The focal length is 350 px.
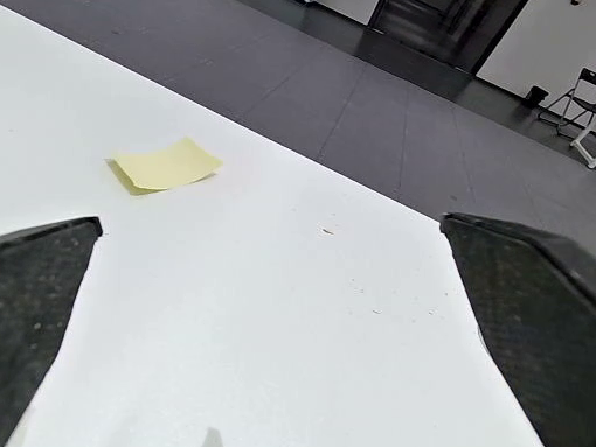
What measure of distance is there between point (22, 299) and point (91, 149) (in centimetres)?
27.1

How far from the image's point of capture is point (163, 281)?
0.755 ft

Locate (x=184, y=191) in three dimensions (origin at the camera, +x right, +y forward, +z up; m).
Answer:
(-0.098, 0.300, 0.027)

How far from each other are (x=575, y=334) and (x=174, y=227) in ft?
0.829

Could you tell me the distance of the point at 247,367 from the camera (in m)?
0.209

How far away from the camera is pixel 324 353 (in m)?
0.234

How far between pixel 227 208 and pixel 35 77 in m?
0.242

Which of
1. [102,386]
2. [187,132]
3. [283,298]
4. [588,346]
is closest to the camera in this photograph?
[588,346]

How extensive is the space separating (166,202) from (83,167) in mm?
70

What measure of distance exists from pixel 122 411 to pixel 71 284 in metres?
0.119

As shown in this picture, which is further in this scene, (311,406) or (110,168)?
(110,168)

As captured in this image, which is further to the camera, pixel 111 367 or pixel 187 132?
pixel 187 132

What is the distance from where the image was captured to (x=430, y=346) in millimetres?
271

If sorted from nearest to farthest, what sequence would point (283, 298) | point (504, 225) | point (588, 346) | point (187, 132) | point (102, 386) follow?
point (588, 346) → point (504, 225) → point (102, 386) → point (283, 298) → point (187, 132)

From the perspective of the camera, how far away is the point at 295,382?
0.212m

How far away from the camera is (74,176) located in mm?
269

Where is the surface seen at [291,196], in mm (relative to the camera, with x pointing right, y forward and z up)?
(-7, 351, 27)

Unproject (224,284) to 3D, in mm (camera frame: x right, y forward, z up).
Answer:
(-51, 246, -42)

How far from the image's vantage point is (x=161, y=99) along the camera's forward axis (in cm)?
39.6

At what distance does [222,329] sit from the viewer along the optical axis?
0.220 m

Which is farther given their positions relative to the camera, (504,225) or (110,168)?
(110,168)

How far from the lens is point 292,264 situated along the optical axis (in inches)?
11.13

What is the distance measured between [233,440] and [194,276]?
0.103 meters
